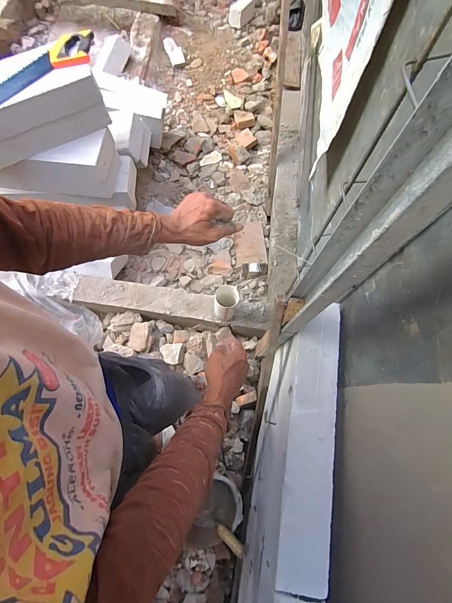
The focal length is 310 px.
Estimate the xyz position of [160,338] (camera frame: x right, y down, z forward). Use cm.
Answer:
(-32.0, 18.1, 152.8)

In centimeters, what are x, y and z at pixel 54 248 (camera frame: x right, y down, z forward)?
(-23.6, -7.3, 42.8)

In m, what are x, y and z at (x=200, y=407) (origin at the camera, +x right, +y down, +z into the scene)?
(-0.038, 0.157, 0.463)

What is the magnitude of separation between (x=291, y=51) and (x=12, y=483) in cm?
283.3

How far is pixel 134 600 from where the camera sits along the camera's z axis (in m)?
0.26

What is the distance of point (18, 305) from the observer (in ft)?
0.99

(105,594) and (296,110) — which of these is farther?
(296,110)

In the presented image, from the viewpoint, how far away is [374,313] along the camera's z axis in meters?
0.62

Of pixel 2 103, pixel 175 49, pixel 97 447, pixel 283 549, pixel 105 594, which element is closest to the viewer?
pixel 105 594

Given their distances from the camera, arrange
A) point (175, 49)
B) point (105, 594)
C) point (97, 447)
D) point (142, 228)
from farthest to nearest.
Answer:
1. point (175, 49)
2. point (142, 228)
3. point (97, 447)
4. point (105, 594)

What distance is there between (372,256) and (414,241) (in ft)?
0.76

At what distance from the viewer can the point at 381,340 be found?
587mm

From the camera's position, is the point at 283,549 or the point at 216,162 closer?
the point at 283,549

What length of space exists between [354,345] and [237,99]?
6.781 feet

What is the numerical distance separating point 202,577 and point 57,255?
54.87 inches

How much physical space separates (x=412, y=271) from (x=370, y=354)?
198 mm

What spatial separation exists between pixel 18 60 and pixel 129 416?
4.251ft

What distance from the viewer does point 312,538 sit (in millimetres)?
633

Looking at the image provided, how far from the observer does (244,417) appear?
1.44m

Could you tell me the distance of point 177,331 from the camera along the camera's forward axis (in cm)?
155.9

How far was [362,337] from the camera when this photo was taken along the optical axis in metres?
0.67

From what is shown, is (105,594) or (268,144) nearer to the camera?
(105,594)

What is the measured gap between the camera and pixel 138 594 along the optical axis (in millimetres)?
266
